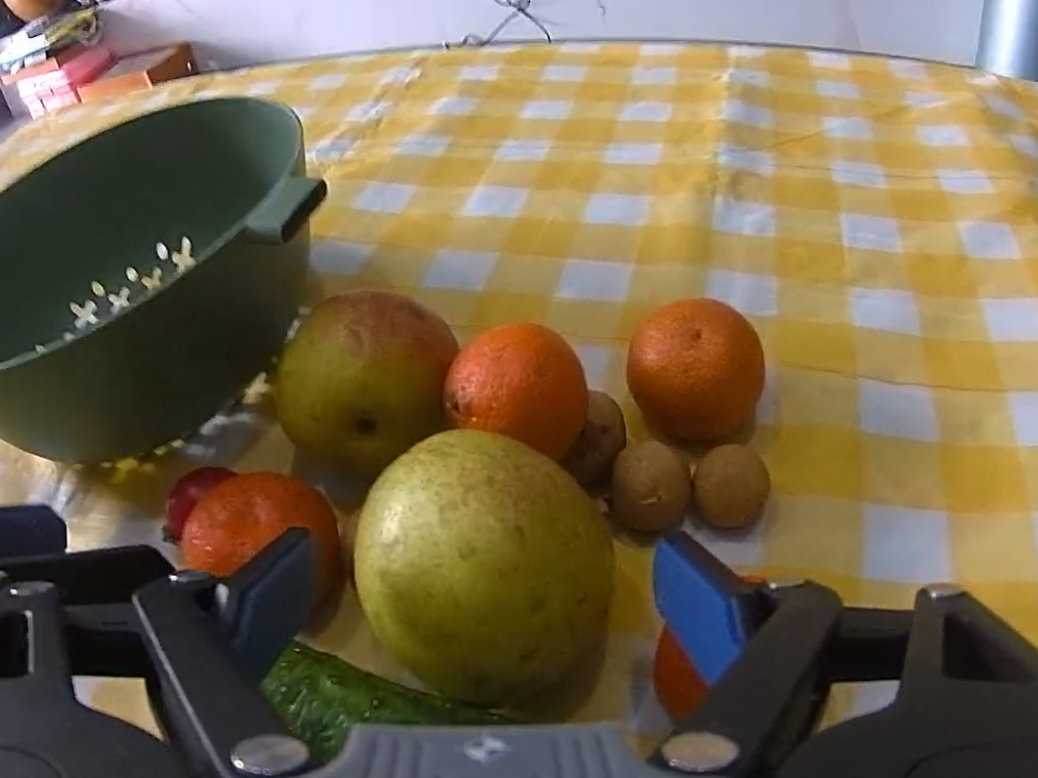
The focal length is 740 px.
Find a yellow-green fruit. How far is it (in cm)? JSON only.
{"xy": [484, 555], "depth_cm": 15.7}
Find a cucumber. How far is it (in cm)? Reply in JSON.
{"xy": [315, 692], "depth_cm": 16.1}
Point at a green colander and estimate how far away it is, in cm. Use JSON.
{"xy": [120, 282], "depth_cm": 36.3}
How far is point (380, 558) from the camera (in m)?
0.17
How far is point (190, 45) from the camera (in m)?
1.86
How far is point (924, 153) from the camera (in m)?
0.35
